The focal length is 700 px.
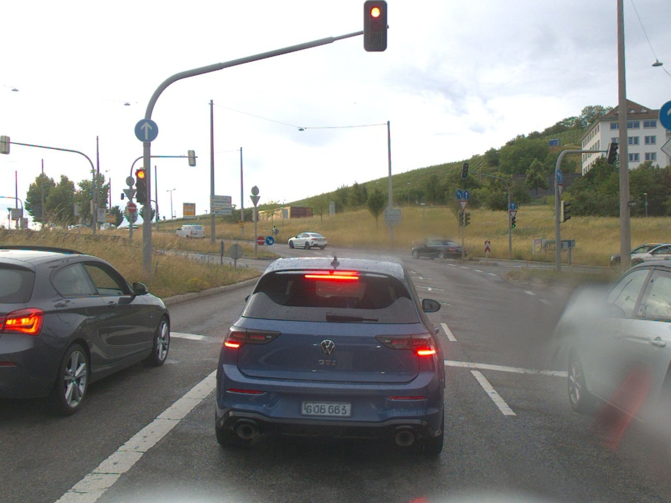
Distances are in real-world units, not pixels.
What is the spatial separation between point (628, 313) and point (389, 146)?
62.5m

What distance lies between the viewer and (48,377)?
6000 millimetres

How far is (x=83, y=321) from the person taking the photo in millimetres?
6644

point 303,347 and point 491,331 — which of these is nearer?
point 303,347

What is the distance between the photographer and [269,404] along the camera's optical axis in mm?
4699

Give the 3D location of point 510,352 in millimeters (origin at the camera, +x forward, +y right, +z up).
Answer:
(11354, 2837, -1558)

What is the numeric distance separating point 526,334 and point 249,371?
9935mm

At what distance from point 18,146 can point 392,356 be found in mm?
40698

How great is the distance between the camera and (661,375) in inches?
207

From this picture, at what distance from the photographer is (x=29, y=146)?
133 feet

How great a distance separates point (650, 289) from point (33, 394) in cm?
516

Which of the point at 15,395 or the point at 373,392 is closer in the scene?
the point at 373,392

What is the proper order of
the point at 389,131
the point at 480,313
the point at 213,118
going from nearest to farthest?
the point at 480,313 → the point at 213,118 → the point at 389,131

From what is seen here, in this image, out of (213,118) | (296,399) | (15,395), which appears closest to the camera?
(296,399)

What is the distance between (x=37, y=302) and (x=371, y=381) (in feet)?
9.80

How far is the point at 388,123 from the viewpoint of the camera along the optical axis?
224 feet

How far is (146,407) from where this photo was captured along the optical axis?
6707 mm

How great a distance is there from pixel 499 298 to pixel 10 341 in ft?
59.8

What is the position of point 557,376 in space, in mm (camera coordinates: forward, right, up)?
(9164, 2902, -1548)

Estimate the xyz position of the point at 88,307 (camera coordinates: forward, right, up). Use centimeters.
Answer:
(684, -240, -52)

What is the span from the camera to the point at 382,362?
4.84 m

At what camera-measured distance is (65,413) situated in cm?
609
